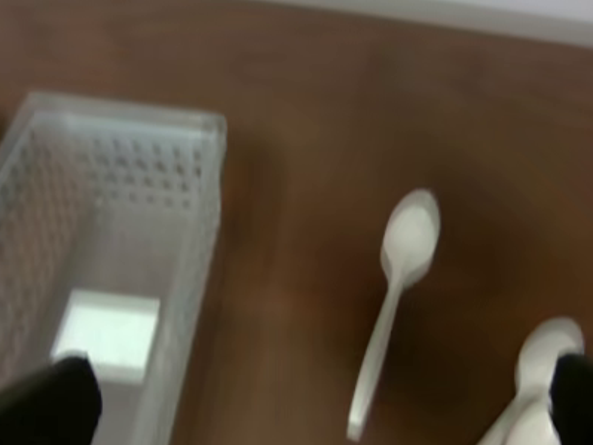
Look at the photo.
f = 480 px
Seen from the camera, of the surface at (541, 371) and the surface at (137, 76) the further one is the surface at (137, 76).
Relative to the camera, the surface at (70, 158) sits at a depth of 31.6 cm.
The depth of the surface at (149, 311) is 32.6 cm.
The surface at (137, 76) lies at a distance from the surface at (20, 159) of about 16.5 cm.
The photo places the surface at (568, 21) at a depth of 47.8 cm.
